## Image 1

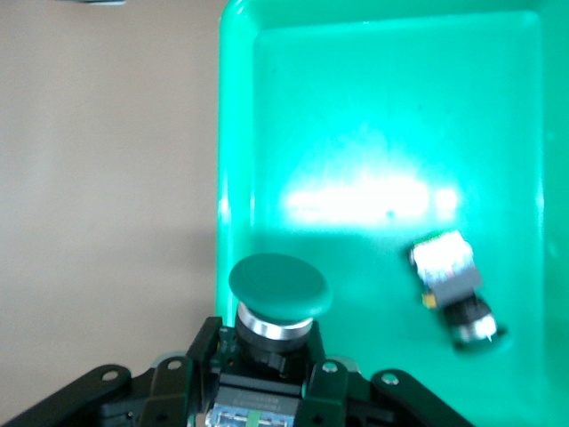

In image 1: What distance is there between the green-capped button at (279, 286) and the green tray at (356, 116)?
~0.174m

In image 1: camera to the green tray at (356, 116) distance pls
~0.261m

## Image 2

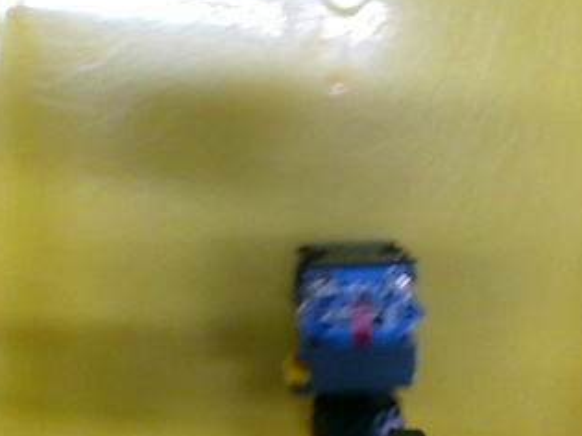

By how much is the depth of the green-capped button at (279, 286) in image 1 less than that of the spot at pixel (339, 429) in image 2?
0.093m

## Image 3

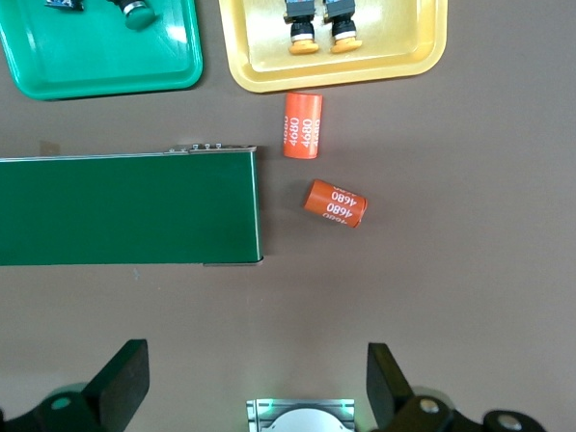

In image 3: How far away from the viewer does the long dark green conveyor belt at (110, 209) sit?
~0.487m

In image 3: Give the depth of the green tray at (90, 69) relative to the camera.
~0.496m

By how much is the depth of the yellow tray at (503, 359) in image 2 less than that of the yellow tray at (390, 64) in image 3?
0.215m

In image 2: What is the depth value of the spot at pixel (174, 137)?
~0.223m

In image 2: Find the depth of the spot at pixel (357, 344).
~0.217m

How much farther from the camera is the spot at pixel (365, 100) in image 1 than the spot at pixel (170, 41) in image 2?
0.044m

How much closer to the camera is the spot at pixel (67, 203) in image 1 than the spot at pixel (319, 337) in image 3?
0.336m

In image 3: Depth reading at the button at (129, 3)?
~0.442m

